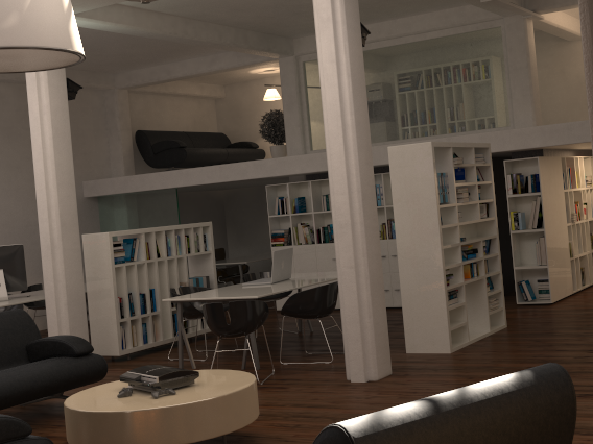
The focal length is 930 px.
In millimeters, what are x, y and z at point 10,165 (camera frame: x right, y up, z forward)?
(-5632, 1137, 18797)

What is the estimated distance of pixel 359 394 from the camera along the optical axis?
9787mm

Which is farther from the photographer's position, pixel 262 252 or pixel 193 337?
pixel 262 252

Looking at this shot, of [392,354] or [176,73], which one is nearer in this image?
[392,354]

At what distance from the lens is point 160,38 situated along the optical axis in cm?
1536

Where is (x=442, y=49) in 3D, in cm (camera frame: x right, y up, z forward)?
(266, 316, 1667)

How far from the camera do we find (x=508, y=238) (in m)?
17.7

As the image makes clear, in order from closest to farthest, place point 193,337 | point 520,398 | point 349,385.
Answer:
point 520,398
point 349,385
point 193,337

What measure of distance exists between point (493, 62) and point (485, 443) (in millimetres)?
12872

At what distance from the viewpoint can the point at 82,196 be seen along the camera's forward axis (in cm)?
2033

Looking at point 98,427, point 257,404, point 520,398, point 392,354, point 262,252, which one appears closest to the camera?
point 520,398

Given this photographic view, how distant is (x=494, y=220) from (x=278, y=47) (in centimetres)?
643

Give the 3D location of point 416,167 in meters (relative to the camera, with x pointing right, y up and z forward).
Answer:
(1.53, 0.70, 11.76)

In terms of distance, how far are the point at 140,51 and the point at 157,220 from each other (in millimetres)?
3617

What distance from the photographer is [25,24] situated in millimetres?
8363

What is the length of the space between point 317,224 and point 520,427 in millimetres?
13520

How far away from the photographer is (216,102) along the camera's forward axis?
958 inches

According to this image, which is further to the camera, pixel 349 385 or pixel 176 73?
pixel 176 73

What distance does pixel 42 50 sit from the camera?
852cm

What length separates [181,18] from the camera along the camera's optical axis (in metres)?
15.4

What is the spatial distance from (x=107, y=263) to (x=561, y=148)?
7.92 m

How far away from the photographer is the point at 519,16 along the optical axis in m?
15.7

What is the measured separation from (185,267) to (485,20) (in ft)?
22.1
